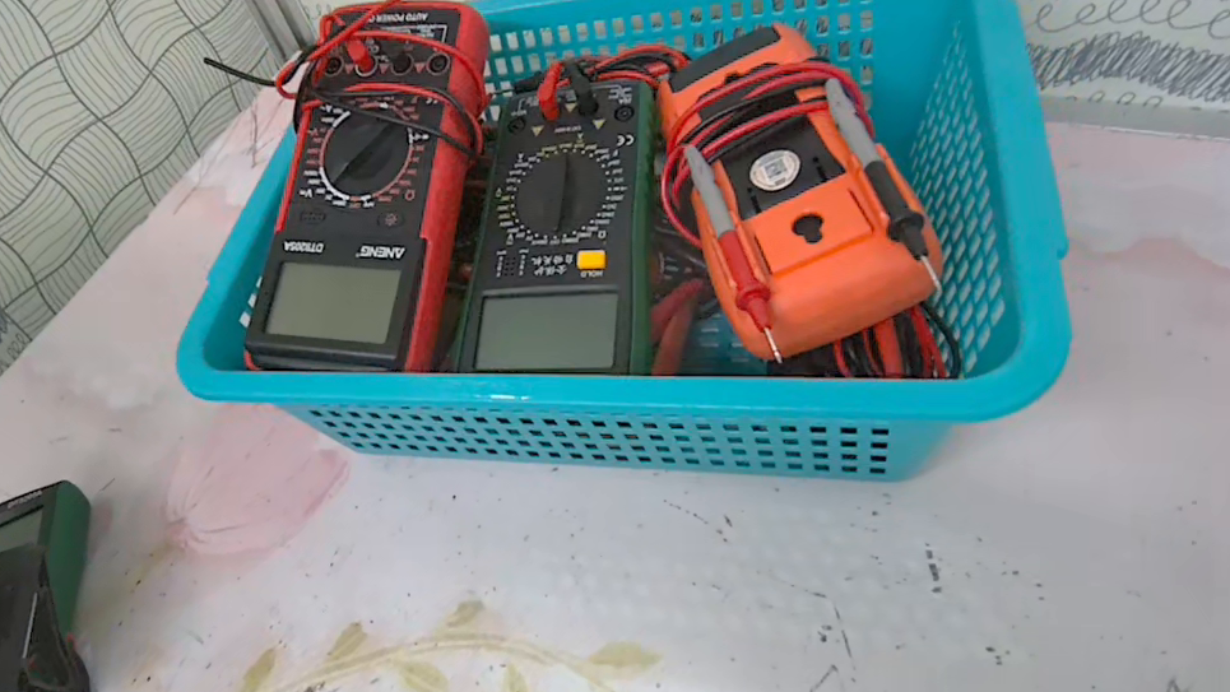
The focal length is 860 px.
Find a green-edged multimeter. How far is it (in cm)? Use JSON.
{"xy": [557, 291], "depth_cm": 37.9}
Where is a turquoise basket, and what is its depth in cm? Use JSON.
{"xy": [896, 4], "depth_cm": 42.6}
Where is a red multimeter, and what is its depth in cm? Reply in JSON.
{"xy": [395, 63], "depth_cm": 40.7}
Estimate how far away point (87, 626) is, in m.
0.44
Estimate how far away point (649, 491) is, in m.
0.40
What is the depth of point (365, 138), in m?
0.40
